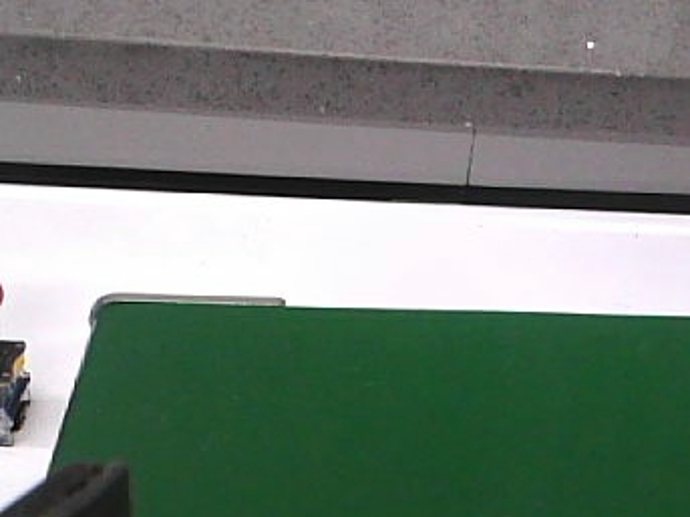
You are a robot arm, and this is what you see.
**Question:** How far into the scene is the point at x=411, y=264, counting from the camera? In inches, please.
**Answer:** The depth is 22.1 in.

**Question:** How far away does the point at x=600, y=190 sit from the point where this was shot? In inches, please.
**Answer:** About 24.1 in.

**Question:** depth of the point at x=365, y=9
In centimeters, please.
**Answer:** About 59.9 cm from the camera.

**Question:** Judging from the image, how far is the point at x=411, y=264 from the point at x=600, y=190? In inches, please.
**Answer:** Just about 5.5 in.

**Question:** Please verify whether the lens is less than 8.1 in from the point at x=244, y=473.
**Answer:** no

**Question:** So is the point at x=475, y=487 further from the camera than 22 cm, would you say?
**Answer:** yes

